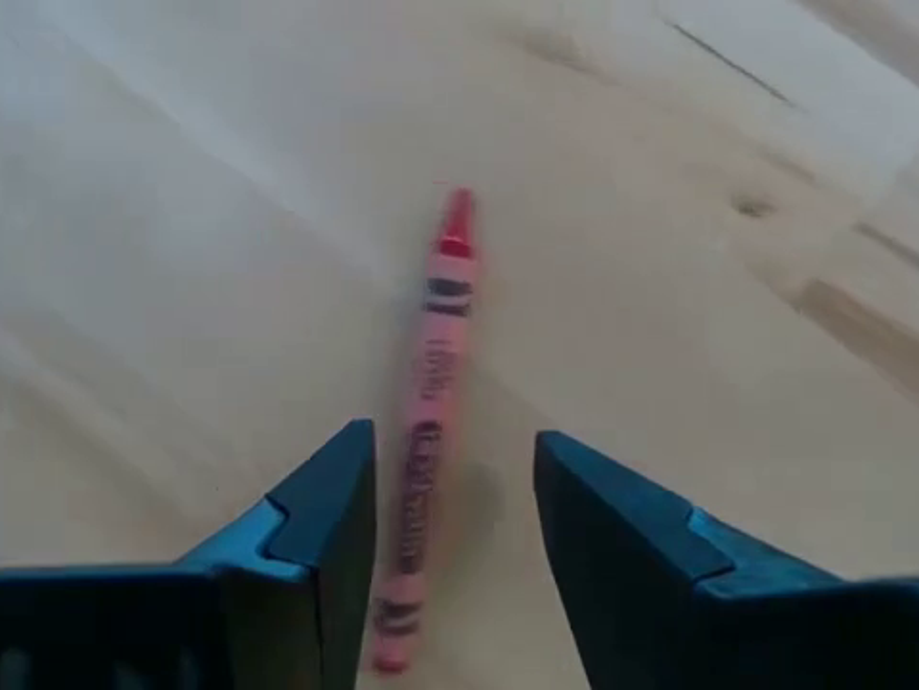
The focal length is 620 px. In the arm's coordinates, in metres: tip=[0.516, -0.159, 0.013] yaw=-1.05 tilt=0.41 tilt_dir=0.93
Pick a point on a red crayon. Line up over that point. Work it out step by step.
Red crayon: at (425, 411)
Where the gripper would land: (478, 441)
Gap right in the image ≈ -0.010 m
Gap up in the image ≈ 0.005 m
Image right, in the arm's axes = (cos(yaw), sin(yaw)) = (cos(-1.05), sin(-1.05)) = (0.498, -0.867)
Image up, in the arm's axes = (-sin(yaw), cos(yaw)) = (0.867, 0.498)
Move = gap right * image right + gap up * image up = -0.010 * (0.498, -0.867) + 0.005 * (0.867, 0.498) = (-0.001, 0.011) m
Goal = tip + move = (0.516, -0.159) + (-0.001, 0.011) = (0.515, -0.148) m
Distance to move = sqrt((-0.001)^2 + 0.011^2) = 0.011 m
Lined up before moving (within 0.02 m)? 0.011 < 0.02, so yes
